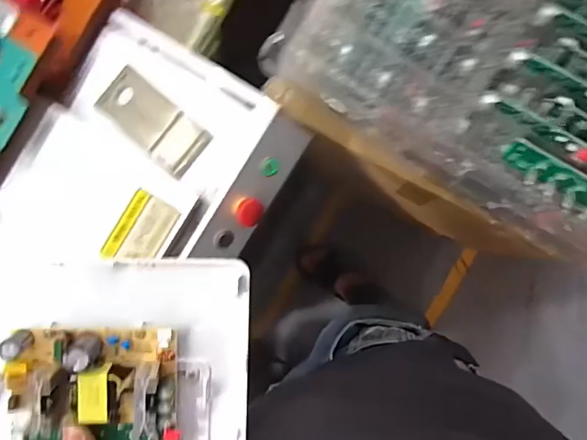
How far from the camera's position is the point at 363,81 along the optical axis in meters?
0.485

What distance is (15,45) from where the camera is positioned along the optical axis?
16.87 inches

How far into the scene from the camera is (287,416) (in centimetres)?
36.1

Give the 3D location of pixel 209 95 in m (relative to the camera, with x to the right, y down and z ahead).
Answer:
(-0.085, -0.124, 0.489)

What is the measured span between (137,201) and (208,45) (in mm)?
283

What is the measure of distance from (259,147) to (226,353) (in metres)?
0.238

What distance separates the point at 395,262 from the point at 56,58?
1.068 metres

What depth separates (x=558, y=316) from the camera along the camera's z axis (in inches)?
54.12

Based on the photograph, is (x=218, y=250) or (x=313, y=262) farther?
(x=313, y=262)

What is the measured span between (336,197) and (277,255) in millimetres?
224

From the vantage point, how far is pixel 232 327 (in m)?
0.311

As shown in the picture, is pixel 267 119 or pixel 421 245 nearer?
pixel 267 119

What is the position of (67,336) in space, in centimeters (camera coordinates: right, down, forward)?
(-13.2, 6.7, 28.0)

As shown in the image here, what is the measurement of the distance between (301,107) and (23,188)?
0.324 m

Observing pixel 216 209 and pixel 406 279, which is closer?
pixel 216 209

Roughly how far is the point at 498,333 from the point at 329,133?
1.009 metres

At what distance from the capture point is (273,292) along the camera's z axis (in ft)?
4.473

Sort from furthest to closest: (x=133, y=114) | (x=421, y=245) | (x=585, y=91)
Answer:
(x=421, y=245) > (x=133, y=114) > (x=585, y=91)

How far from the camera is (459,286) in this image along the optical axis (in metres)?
1.394

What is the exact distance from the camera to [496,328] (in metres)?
1.389

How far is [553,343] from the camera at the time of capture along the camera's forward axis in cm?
137.4

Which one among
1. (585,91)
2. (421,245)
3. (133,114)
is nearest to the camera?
(585,91)

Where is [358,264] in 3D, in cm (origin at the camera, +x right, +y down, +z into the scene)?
(17.0, 11.9, 136.1)
